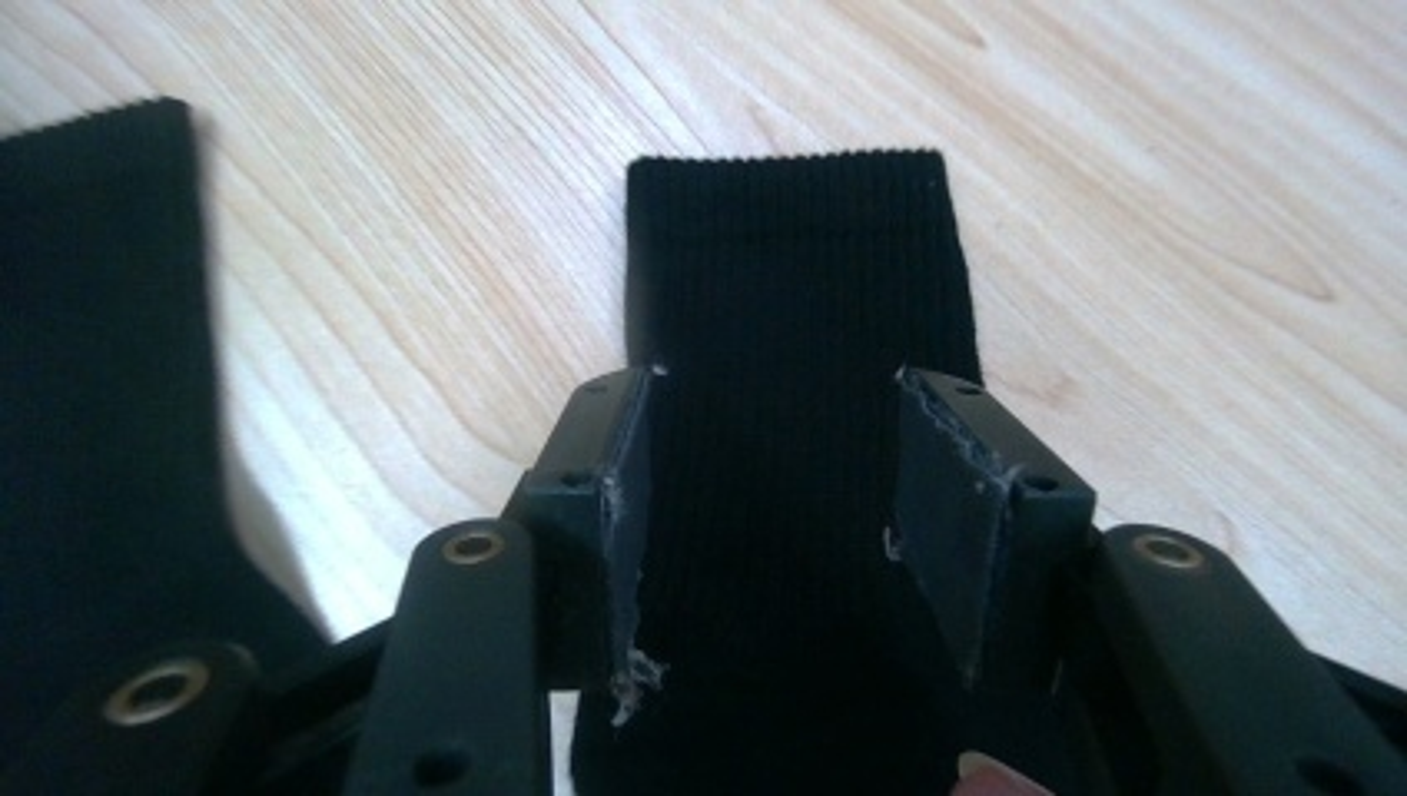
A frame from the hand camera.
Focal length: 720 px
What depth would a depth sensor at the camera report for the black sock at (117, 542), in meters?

0.136m.

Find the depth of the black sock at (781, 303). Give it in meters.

0.156m.

